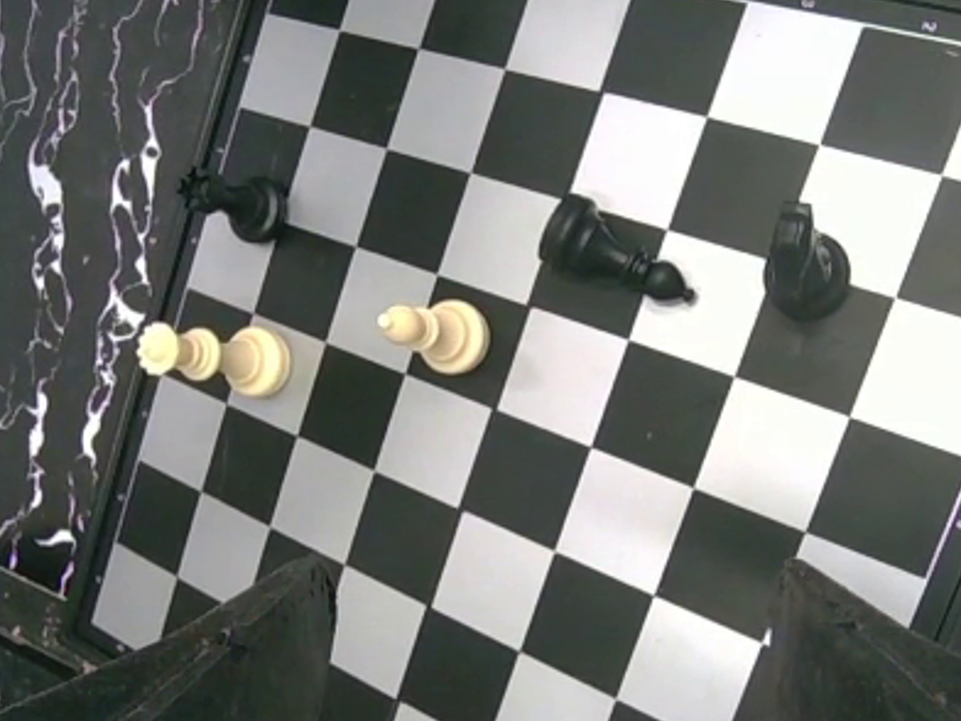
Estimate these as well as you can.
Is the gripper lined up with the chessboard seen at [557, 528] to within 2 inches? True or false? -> False
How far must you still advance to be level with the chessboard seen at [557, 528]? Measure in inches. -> 4.0 inches
